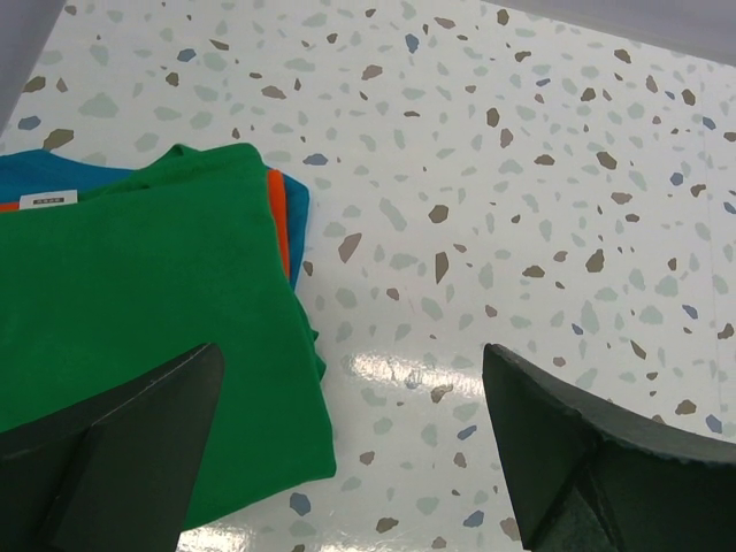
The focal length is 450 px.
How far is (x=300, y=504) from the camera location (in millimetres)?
296

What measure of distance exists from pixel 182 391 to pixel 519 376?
8.7 cm

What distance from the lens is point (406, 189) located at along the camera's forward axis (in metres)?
0.37

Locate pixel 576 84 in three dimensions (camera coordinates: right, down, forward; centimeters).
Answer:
(19.4, -18.8, 42.8)

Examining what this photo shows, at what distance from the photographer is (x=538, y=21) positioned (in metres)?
0.44

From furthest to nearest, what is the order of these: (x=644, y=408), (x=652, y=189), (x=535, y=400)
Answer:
1. (x=652, y=189)
2. (x=644, y=408)
3. (x=535, y=400)

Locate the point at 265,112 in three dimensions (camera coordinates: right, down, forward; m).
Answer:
(-0.092, -0.140, 0.373)

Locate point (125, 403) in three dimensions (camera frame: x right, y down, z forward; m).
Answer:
(-0.052, 0.026, 0.093)

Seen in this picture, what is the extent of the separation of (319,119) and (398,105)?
72 millimetres

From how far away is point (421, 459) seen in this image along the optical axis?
1.032 ft

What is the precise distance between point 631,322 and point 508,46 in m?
0.28

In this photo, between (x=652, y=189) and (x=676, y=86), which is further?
(x=676, y=86)

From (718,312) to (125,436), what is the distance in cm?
45.2

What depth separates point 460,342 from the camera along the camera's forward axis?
34.2 cm

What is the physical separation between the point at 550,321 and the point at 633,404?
0.09m

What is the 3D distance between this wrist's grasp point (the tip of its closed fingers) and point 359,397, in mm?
182

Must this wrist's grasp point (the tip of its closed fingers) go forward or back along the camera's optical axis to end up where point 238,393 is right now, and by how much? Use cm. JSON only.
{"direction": "forward", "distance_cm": 10.2}

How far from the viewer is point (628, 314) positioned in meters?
0.37

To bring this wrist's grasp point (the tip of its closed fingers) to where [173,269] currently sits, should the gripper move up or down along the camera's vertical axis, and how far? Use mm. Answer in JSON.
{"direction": "up", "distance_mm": 30}

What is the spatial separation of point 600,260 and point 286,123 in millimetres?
289

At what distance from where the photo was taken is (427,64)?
0.41 m

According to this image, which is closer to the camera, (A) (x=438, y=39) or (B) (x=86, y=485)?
(B) (x=86, y=485)

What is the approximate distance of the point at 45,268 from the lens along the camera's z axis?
0.24 meters

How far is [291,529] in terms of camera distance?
29.1cm

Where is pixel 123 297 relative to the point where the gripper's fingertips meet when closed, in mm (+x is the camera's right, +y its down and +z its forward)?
(-130, -15, 97)

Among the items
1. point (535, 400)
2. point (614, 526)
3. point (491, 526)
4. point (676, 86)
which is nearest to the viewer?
point (614, 526)

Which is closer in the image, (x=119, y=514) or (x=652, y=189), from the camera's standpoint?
(x=119, y=514)
